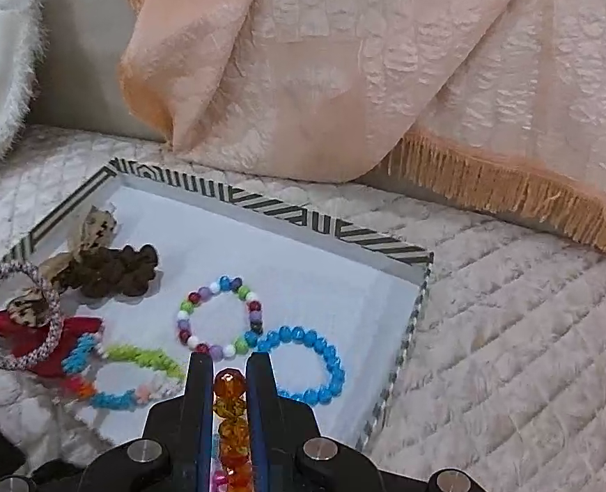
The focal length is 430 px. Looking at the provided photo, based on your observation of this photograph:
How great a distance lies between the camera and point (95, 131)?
0.569 m

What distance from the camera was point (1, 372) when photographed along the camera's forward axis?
0.274 meters

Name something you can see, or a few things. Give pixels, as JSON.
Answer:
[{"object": "amber-orange bead bracelet", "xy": [232, 418]}]

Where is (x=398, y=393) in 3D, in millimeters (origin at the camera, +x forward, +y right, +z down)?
(276, 68, 98)

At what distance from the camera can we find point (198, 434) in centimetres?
8.2

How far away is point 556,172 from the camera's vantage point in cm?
32.7

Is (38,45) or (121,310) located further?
(38,45)

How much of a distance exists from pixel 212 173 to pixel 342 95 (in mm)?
175

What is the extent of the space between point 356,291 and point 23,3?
0.522 meters

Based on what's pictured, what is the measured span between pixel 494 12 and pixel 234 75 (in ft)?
0.850

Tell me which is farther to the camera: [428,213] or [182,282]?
[428,213]

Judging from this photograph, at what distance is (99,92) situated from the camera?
1.714ft

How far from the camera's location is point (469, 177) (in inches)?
14.07

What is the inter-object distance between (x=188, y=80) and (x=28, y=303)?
27.0cm

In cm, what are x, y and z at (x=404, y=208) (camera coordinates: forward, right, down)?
(40.7, 9.8, -3.6)

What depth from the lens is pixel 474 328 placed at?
12.16 inches

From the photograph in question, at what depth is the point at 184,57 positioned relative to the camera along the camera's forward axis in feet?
1.269
